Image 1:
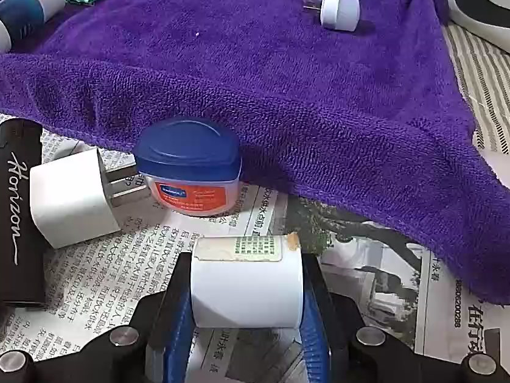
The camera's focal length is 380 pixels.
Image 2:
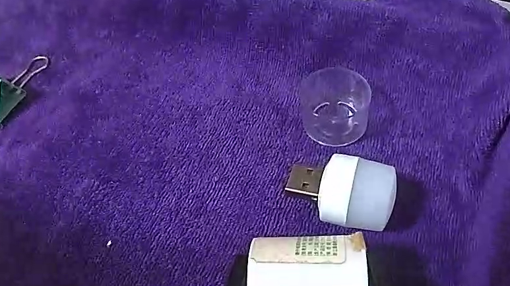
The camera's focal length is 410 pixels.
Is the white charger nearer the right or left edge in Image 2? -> right
